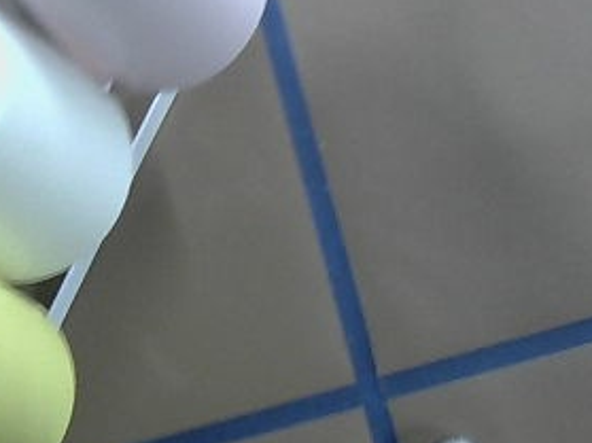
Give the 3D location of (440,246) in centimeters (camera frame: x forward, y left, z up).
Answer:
(39.0, -5.7, -1.0)

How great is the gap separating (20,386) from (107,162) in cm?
7.7

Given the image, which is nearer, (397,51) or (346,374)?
(346,374)

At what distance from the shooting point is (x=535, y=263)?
1.259 feet

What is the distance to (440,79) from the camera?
0.404m

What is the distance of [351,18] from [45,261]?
17.0 cm

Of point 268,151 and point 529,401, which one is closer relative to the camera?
point 529,401

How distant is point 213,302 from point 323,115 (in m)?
0.087

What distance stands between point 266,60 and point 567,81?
122mm

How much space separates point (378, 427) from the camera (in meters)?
0.377

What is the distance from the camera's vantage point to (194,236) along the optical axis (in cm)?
40.1

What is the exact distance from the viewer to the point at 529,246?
38.6 centimetres

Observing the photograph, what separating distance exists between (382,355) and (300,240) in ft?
0.185

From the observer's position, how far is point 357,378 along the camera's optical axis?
382 millimetres

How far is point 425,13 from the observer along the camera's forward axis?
16.15 inches

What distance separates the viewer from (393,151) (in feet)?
1.312

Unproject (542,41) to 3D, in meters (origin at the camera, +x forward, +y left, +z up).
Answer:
(0.403, -0.099, 0.073)

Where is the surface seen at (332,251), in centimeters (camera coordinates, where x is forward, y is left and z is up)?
(39.4, -1.4, -1.2)

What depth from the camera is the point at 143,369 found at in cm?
39.2

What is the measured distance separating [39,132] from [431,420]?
0.185 metres
